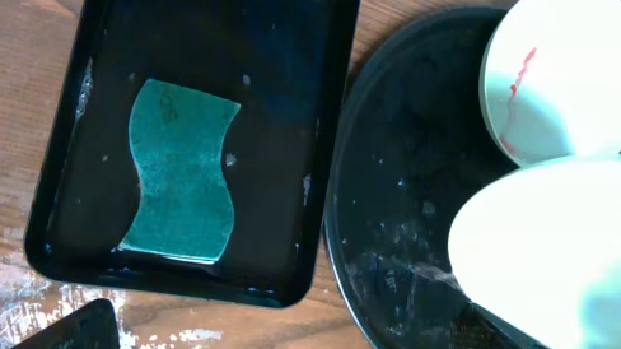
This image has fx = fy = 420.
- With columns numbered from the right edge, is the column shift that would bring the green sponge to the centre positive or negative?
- Negative
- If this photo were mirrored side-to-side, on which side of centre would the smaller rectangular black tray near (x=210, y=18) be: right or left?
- Right
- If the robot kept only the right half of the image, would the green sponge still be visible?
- No
